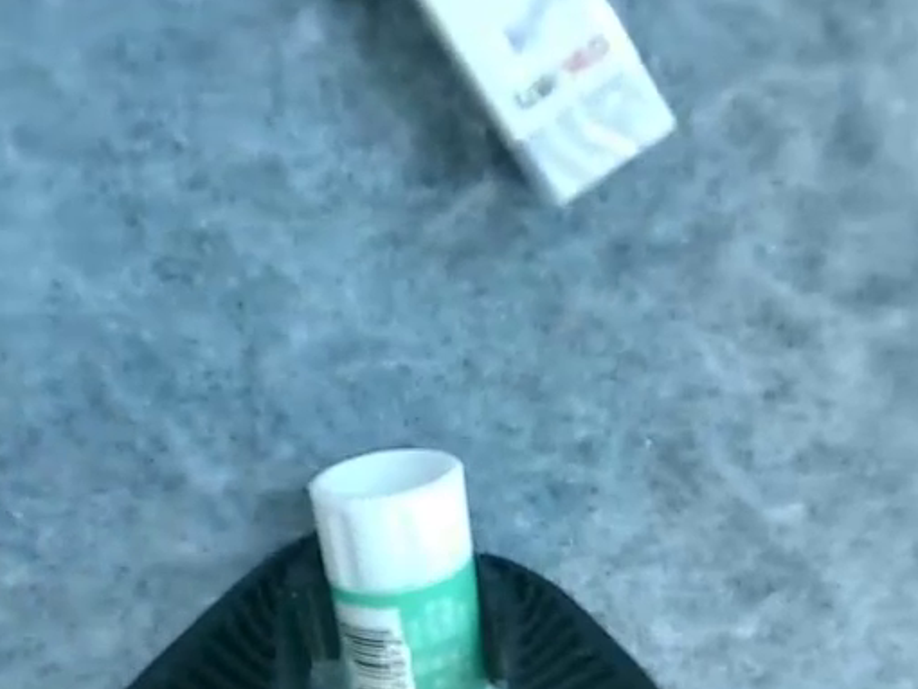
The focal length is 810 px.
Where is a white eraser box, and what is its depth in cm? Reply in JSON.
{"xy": [544, 60], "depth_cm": 8.5}
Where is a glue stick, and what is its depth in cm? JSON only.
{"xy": [400, 646], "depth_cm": 10.4}
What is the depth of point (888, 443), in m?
0.11
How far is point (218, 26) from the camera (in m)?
0.10
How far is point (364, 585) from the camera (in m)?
0.10
